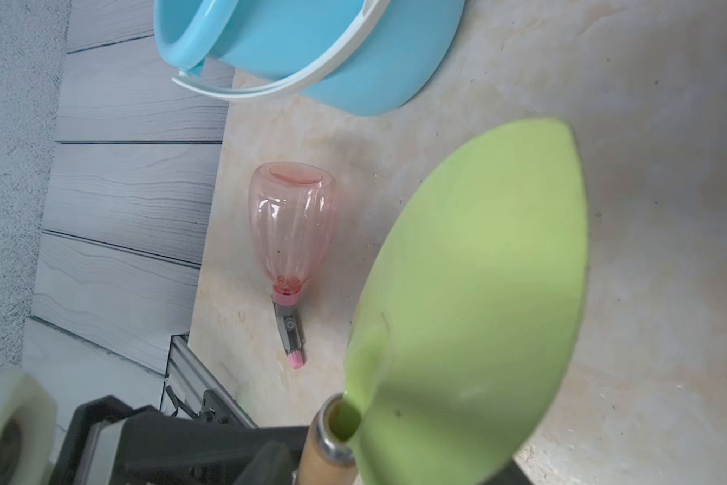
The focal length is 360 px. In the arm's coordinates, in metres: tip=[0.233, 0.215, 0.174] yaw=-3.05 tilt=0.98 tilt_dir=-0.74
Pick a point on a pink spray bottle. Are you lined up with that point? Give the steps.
Pink spray bottle: pixel (293, 226)
Where the gripper would land if lowered straight down: (586, 381)
Gap right in the image: about -0.210 m
Gap up in the image: about 0.107 m
Image right, in the arm's axes = (cos(yaw), sin(yaw)) = (cos(-3.05), sin(-3.05)) = (-0.996, -0.091)
Image up, in the arm's axes = (-sin(yaw), cos(yaw)) = (0.091, -0.996)
Move = gap right * image right + gap up * image up = -0.210 * (-0.996, -0.091) + 0.107 * (0.091, -0.996) = (0.219, -0.087) m
Target = tip + move = (0.233, 0.215) + (0.219, -0.087) = (0.452, 0.128) m
Length of the move = sqrt(0.219^2 + (-0.087)^2) = 0.236 m
Lined up (within 0.02 m)? 0.236 >= 0.02, so no
